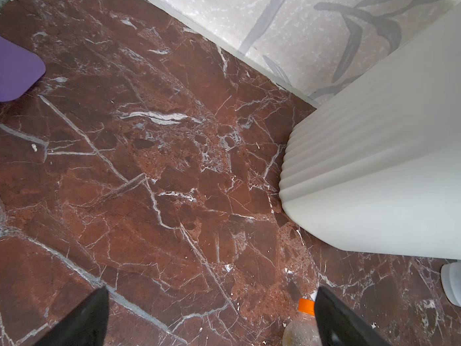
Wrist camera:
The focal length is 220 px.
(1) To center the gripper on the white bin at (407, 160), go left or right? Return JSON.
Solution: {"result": "right"}
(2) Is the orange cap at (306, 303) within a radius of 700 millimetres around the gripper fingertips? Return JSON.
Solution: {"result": true}
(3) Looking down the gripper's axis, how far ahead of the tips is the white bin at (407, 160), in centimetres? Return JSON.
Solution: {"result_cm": 12.5}
